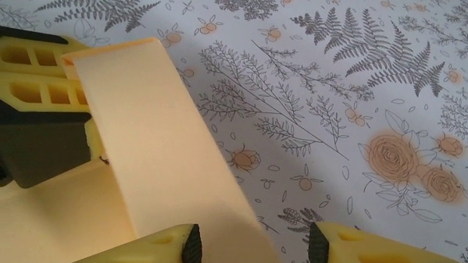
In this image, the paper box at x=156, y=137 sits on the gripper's left.
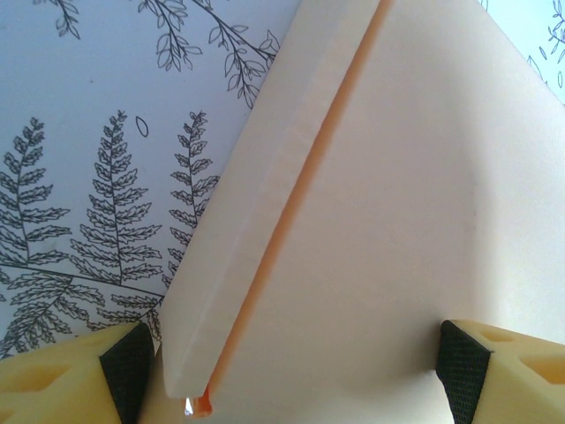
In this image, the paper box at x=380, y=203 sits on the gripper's right.
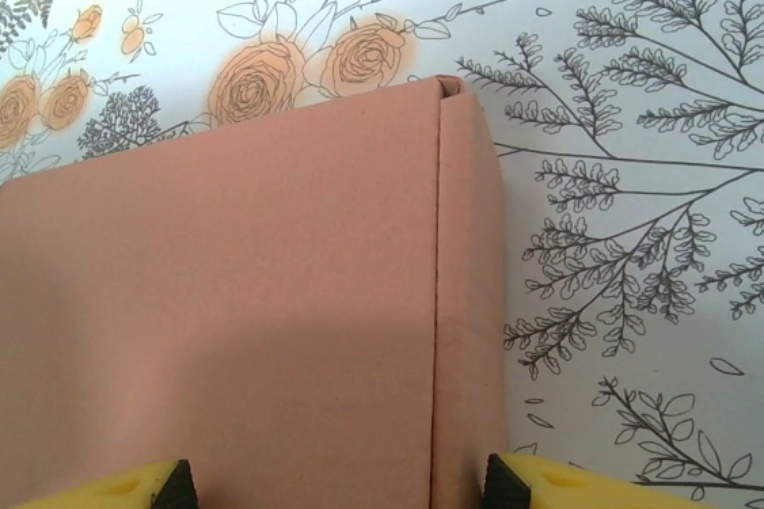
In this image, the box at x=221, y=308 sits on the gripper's left.
